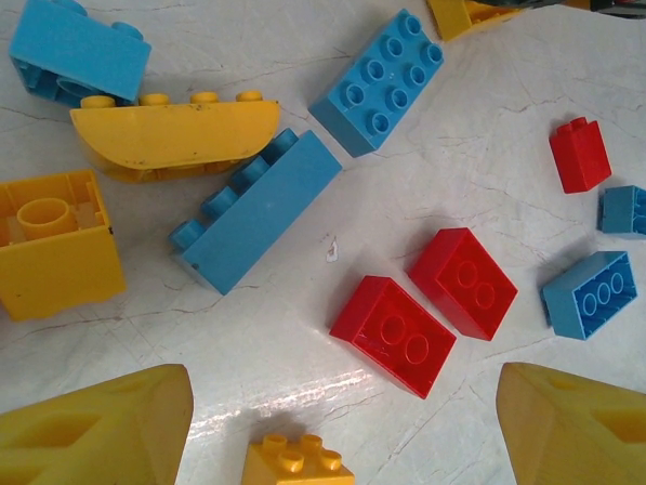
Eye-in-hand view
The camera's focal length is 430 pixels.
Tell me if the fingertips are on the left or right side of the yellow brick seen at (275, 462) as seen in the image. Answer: right
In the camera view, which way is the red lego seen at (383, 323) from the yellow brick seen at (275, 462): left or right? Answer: right
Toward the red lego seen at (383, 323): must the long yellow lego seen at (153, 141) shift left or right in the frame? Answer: right
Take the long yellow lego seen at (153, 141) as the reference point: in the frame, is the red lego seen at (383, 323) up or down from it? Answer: down
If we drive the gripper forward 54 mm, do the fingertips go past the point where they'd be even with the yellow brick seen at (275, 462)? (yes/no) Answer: Yes.
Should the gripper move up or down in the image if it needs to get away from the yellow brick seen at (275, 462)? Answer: up
